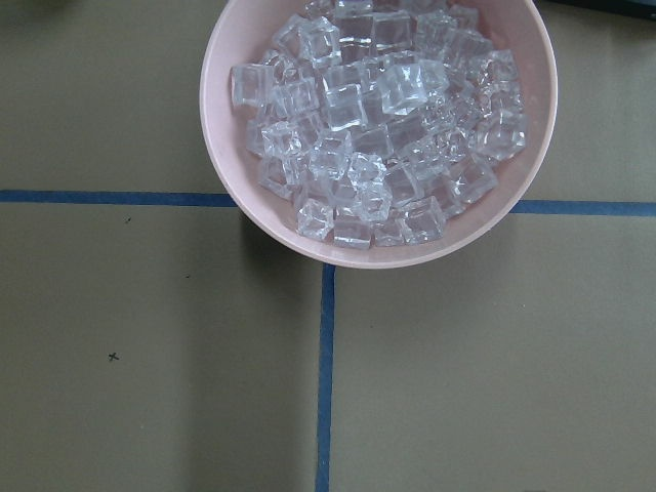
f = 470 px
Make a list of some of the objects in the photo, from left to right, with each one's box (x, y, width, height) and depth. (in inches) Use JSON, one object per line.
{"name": "pink bowl", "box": [200, 0, 358, 269], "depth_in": 11.7}
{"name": "clear plastic cube", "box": [232, 64, 42, 44], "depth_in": 12.2}
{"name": "clear plastic cube", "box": [261, 121, 51, 38], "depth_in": 12.3}
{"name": "clear plastic cube", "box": [273, 78, 47, 40], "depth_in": 12.3}
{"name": "clear plastic cube", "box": [273, 14, 36, 44], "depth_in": 12.5}
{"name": "clear plastic cube", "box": [297, 199, 37, 42], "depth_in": 12.2}
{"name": "clear plastic cube", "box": [299, 17, 43, 52], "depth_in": 12.2}
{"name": "clear plastic cube", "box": [310, 130, 43, 49], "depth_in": 11.9}
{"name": "clear plastic cube", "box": [324, 84, 43, 47], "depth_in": 11.8}
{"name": "clear plastic cube", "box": [334, 207, 38, 43], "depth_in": 12.1}
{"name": "clear plastic cube", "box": [347, 152, 39, 36], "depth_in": 11.9}
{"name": "clear plastic cube", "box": [352, 124, 42, 35], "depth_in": 11.9}
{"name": "clear plastic cube", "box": [355, 181, 37, 41], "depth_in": 12.0}
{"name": "clear plastic cube", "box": [372, 11, 41, 43], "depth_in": 12.0}
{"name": "clear plastic cube", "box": [378, 64, 49, 52], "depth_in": 11.7}
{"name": "clear plastic cube", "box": [384, 161, 39, 46], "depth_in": 12.0}
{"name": "clear plastic cube", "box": [399, 196, 47, 49], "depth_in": 12.0}
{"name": "clear plastic cube", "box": [449, 157, 49, 47], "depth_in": 11.9}
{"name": "clear plastic cube", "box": [473, 110, 54, 51], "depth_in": 11.6}

